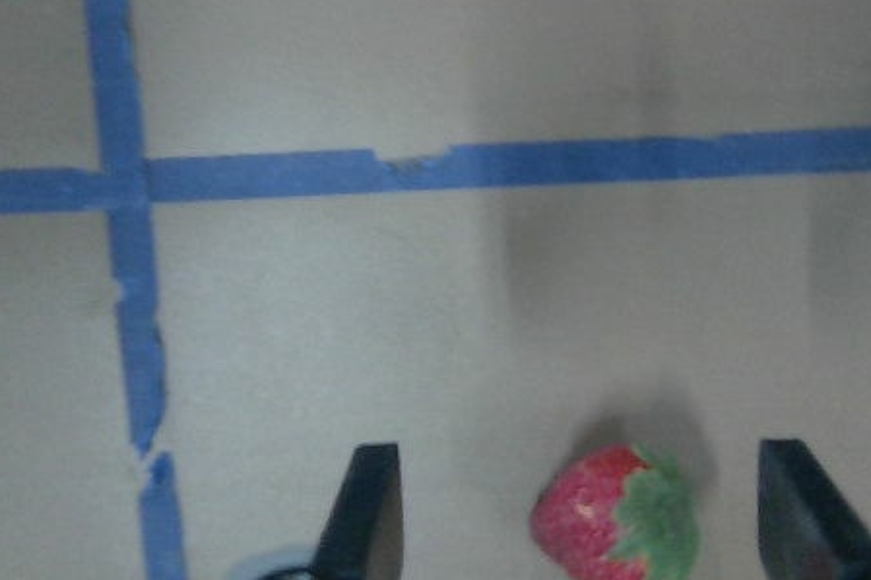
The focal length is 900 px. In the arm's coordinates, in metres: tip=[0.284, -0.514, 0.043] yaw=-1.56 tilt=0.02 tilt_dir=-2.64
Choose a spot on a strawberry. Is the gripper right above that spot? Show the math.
Strawberry: pixel (615, 520)
Spot straight below the gripper: (562, 390)
Offset right in the image ≈ 0.009 m
Offset up in the image ≈ -0.017 m
Image right, in the arm's axes = (cos(yaw), sin(yaw)) = (cos(-1.56), sin(-1.56)) = (0.011, -1.000)
Image up, in the arm's axes = (-sin(yaw), cos(yaw)) = (1.000, 0.011)
Move = offset right × image right + offset up × image up = 0.009 × (0.011, -1.000) + (-0.017) × (1.000, 0.011) = (-0.017, -0.009) m
Goal = tip + move = (0.284, -0.514) + (-0.017, -0.009) = (0.267, -0.523) m
Length of the move = √((-0.017)² + (-0.009)²) = 0.019 m
Lined up (within 0.02 m)? 0.019 < 0.02, so yes
